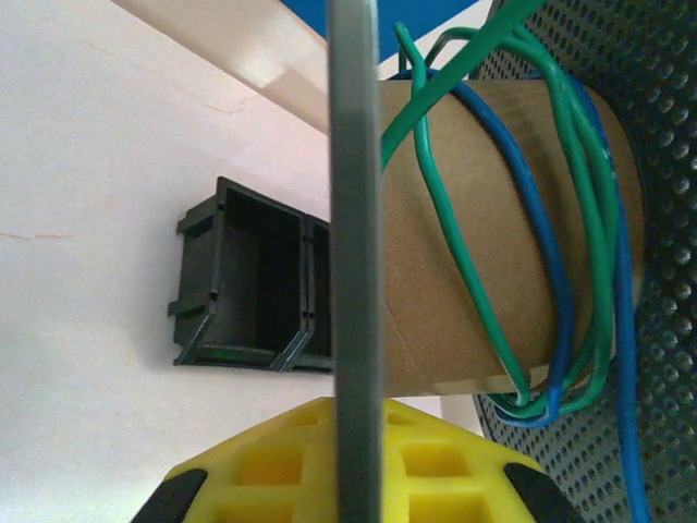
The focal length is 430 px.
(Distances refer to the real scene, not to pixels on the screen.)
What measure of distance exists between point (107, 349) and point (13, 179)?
162 millimetres

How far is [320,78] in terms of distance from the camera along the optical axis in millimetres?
610

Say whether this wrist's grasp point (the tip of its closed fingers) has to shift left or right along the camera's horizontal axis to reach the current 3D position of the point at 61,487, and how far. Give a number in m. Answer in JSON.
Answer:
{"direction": "left", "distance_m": 0.224}

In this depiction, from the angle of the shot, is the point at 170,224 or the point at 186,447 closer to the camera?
the point at 186,447

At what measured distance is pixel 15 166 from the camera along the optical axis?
0.357m

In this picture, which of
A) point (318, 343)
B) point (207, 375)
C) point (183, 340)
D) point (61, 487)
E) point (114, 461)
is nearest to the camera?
point (61, 487)

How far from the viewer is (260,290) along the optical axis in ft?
1.691

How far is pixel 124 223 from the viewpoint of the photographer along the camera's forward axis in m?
0.416

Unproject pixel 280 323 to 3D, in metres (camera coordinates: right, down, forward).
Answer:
(-0.077, 0.069, 0.478)

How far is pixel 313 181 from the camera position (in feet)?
2.170

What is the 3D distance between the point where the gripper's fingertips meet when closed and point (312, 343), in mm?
480

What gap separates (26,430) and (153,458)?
0.342 ft

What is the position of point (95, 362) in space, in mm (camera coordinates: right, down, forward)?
(-219, 87, 366)

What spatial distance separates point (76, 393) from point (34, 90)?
10.69 inches

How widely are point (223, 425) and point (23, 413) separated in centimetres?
17.8

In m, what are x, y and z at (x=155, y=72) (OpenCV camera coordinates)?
(-0.222, -0.215, 0.486)

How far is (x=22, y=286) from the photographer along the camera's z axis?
1.113 feet

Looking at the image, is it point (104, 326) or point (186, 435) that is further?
point (186, 435)

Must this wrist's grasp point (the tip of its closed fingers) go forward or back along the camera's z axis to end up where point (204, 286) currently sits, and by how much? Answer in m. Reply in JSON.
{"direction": "forward", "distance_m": 0.303}

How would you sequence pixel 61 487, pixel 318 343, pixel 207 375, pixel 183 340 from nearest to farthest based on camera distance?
pixel 61 487 → pixel 183 340 → pixel 207 375 → pixel 318 343

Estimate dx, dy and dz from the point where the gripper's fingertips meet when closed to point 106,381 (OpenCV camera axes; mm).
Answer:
(-213, 70, 276)

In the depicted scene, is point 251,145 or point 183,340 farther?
point 251,145

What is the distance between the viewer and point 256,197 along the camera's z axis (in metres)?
0.454

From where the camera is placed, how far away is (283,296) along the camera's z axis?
0.485 metres

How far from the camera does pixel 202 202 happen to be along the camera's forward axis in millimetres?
447

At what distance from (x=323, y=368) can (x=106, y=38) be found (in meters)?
0.441

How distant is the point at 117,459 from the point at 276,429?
366 millimetres
